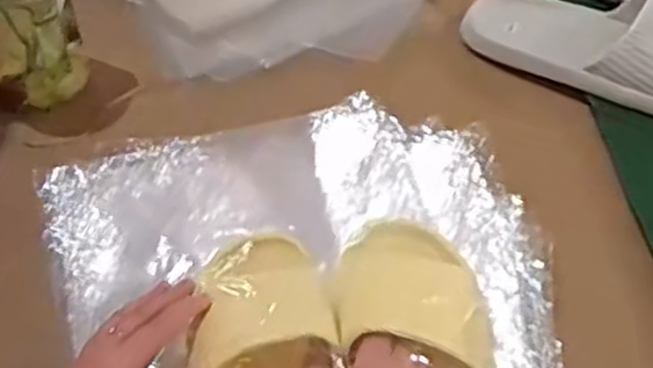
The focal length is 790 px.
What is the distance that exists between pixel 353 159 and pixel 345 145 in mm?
14

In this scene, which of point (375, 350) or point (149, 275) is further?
point (149, 275)

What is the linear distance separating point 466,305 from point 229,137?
9.37 inches

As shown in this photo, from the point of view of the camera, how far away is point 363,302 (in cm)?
58.3

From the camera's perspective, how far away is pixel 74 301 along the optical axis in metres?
0.599

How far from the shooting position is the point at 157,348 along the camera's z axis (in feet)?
1.786

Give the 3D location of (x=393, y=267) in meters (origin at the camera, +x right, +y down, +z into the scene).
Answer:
(0.049, 0.062, 0.607)

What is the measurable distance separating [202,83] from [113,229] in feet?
0.721

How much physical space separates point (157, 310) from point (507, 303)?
0.263m

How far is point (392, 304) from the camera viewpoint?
0.581 m

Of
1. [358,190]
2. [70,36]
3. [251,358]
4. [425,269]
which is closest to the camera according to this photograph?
[251,358]

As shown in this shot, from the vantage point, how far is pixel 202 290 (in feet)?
1.918

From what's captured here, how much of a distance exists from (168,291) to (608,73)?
46.6cm

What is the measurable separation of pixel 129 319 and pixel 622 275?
1.279ft

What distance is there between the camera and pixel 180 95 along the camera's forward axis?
0.782 meters

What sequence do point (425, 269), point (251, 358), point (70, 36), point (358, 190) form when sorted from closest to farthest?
point (251, 358) < point (425, 269) < point (358, 190) < point (70, 36)

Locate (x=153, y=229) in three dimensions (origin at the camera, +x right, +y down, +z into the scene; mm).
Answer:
(-140, 37, 634)

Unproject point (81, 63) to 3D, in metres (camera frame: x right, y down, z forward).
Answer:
(-0.240, -0.119, 0.755)

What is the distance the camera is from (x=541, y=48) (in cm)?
82.1

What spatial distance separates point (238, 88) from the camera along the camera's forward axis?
31.13 inches

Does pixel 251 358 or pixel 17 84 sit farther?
pixel 17 84

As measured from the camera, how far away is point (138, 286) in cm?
61.0

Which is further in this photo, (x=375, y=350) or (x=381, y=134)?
(x=381, y=134)
